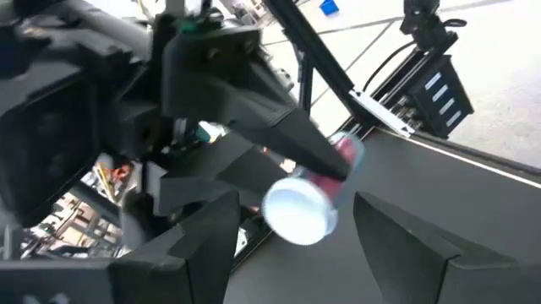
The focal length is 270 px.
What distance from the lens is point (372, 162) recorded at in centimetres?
54.9

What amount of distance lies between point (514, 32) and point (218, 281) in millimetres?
2163

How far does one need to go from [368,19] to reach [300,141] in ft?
11.583

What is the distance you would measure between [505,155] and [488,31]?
103.3 centimetres

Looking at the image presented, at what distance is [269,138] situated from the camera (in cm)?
10.9

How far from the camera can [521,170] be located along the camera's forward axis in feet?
1.166

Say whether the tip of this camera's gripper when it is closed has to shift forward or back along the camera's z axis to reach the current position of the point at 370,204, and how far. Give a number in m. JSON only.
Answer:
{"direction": "back", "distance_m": 0.019}

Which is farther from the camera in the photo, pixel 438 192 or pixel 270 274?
pixel 270 274

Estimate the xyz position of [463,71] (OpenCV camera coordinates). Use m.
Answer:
(1.140, -0.498, 1.620)

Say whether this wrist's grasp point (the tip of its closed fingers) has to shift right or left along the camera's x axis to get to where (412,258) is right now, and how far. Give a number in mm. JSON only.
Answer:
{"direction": "right", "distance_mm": 25}

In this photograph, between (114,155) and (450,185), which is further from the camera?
(450,185)

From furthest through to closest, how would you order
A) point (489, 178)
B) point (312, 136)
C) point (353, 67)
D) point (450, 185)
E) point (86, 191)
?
point (353, 67)
point (86, 191)
point (450, 185)
point (489, 178)
point (312, 136)

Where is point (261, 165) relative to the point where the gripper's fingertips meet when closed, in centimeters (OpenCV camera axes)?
(-1.6, -1.3, 3.3)

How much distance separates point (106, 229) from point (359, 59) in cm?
401.6

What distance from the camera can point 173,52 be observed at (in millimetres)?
97

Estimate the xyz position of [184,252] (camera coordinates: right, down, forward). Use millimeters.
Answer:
(-20, 22, 61)

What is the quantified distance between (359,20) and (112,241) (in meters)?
4.453

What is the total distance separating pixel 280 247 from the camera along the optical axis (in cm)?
57.1

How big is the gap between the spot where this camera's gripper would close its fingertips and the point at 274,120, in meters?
0.034

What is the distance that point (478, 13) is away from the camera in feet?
6.206

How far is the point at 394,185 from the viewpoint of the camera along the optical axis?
0.479 m

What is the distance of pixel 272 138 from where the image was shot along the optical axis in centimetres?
10.8

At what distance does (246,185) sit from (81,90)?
0.257 ft

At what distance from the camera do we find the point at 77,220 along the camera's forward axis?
377.9 cm

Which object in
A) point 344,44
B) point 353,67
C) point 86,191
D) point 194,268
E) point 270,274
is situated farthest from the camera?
point 344,44

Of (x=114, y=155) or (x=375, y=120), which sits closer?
(x=114, y=155)

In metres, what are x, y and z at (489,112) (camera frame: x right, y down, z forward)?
(1.061, -0.205, 1.325)
